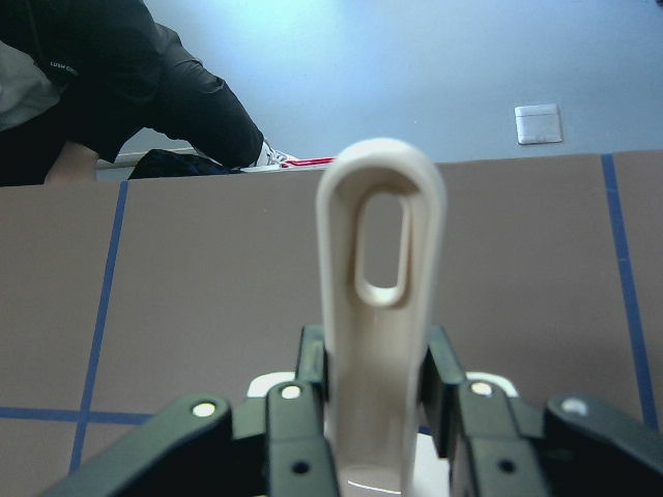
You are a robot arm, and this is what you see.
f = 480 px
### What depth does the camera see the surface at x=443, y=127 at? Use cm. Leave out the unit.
130.4

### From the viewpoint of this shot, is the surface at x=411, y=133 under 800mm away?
No.

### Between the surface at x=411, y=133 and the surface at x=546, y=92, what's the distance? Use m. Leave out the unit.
0.372

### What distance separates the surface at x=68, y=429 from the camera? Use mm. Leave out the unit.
421

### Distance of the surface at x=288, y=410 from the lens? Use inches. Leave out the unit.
3.9

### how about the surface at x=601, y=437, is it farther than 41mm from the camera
Yes.

